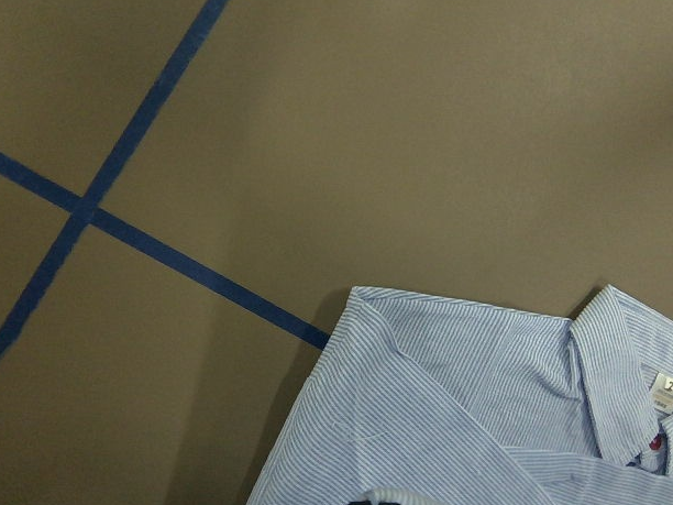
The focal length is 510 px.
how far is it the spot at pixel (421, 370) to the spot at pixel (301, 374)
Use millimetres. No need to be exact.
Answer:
73
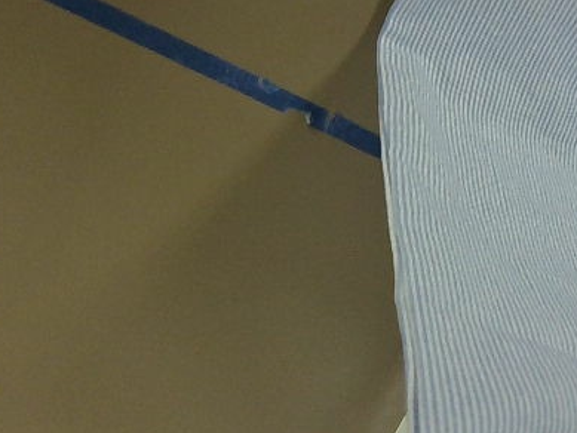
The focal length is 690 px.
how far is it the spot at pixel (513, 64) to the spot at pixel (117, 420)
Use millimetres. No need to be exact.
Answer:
247
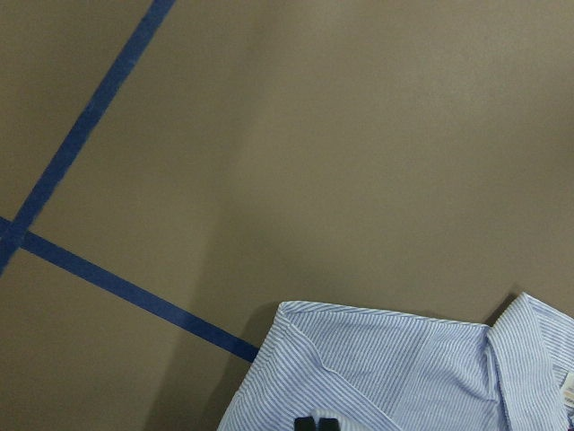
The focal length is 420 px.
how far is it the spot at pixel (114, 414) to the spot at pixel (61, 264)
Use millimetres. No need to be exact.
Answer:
90
